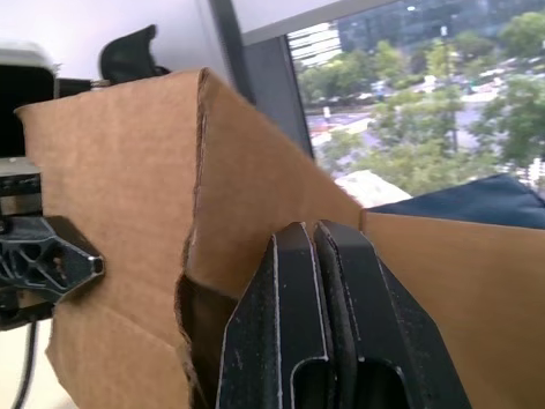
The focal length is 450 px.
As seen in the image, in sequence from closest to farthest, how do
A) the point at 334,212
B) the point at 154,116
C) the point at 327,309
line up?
the point at 327,309 < the point at 154,116 < the point at 334,212

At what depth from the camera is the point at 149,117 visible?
0.10m

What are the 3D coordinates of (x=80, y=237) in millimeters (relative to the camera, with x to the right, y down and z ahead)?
(-55, 9, 130)

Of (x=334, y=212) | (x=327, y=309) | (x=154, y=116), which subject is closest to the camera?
(x=327, y=309)

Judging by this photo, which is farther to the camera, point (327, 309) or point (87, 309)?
point (87, 309)

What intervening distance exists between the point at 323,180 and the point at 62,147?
81 millimetres

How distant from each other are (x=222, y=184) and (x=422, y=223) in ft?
0.19

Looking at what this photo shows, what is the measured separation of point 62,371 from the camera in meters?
0.15

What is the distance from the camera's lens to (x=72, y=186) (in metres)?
0.14

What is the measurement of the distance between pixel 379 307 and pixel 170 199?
0.157 feet

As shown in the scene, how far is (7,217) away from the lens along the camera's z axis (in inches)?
6.52

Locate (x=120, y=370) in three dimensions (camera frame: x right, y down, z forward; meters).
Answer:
(-0.039, 0.042, 0.114)

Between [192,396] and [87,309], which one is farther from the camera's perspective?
[87,309]

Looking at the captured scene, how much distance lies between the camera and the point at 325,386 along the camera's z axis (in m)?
0.06

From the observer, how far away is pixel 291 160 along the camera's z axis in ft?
0.38

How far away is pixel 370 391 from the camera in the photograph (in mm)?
61

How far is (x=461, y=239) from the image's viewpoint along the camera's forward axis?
11.2cm

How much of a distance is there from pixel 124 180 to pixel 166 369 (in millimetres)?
45

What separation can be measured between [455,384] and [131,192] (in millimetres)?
79

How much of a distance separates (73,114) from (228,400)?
10.5 centimetres

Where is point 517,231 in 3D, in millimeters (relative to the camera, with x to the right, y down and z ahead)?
(58, 6, 104)

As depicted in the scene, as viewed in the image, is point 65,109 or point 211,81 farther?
point 65,109

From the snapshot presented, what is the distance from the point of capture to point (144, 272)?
102 mm
